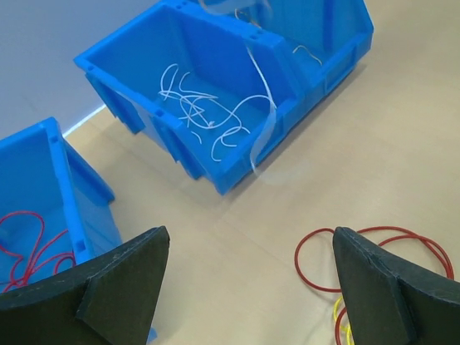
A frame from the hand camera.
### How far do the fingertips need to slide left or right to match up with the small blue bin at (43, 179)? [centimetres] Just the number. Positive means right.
-24.6

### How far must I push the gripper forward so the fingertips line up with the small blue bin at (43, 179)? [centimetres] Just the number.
16.9

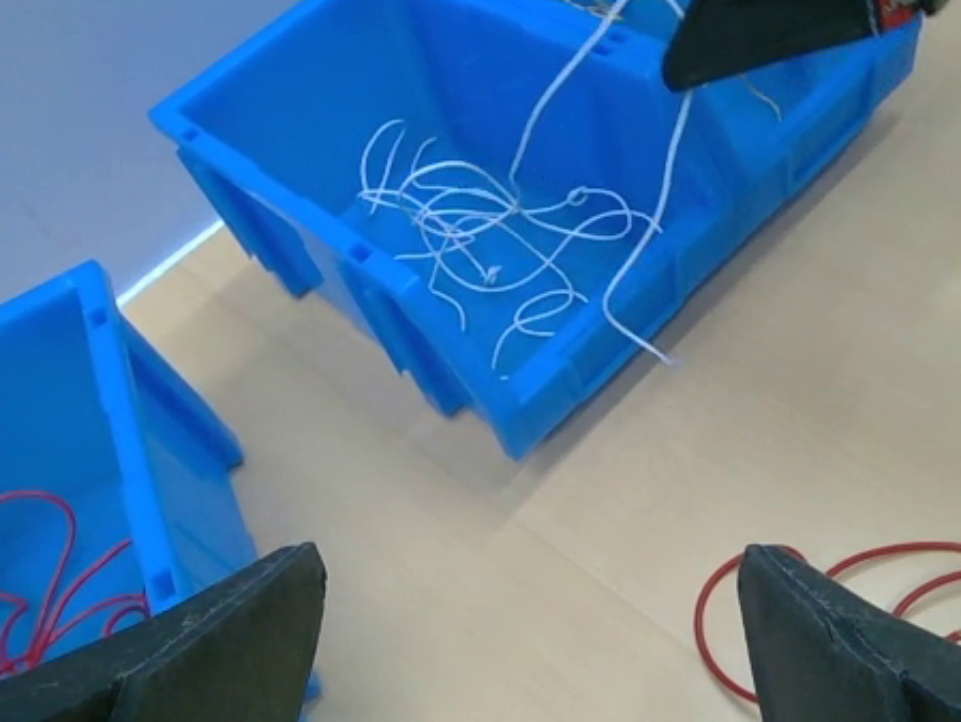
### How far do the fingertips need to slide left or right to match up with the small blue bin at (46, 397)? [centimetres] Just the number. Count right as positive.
-22.7

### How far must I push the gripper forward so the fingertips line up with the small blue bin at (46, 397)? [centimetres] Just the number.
18.0

